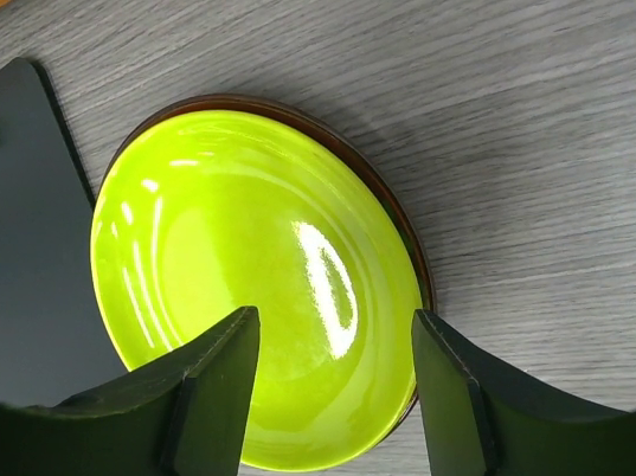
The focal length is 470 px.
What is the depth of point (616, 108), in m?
0.135
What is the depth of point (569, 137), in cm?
14.2
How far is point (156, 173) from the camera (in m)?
0.178
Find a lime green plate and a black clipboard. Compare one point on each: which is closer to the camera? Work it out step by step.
Lime green plate: at (225, 210), depth: about 18.2 cm
Black clipboard: at (36, 345), depth: about 28.2 cm
Depths: 18.2 < 28.2
Closer: lime green plate
